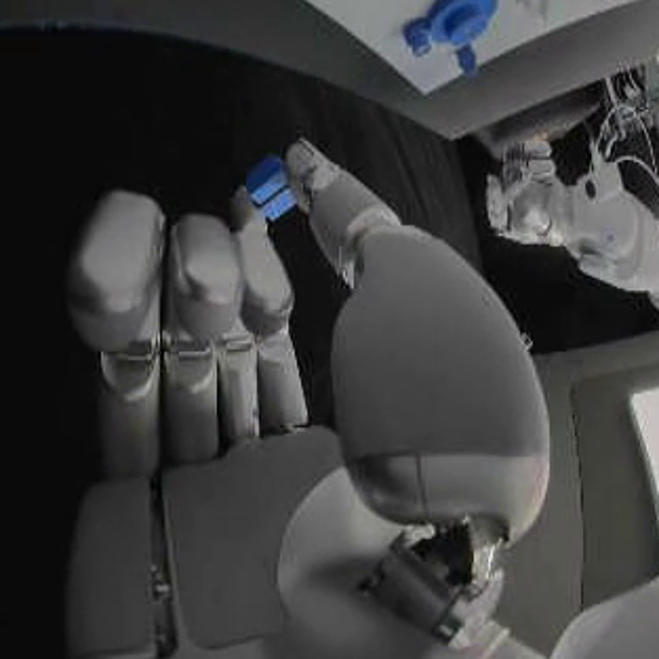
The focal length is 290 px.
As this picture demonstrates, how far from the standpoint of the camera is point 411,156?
139.8cm

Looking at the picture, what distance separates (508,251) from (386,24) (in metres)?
2.816

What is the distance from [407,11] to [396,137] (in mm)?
1286

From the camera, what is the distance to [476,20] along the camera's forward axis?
0.144 m

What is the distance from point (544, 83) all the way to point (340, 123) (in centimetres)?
68.2

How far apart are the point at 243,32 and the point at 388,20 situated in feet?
0.357

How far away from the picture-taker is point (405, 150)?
1.331 metres

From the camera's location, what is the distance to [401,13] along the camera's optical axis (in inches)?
5.97

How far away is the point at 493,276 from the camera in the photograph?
2545 millimetres

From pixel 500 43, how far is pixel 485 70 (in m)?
0.087

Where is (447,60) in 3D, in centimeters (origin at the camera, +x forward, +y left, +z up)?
(23.4, -13.4, 22.4)

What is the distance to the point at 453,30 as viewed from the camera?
0.154 meters

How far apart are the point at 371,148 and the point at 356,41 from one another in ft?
3.204

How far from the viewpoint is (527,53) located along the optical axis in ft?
0.841

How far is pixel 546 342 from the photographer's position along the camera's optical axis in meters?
2.315

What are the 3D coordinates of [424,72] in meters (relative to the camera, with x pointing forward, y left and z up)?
(0.252, -0.111, 0.222)

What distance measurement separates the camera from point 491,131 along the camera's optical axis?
103.6 cm

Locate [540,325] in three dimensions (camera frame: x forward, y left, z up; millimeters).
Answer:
(2330, -2001, -46)
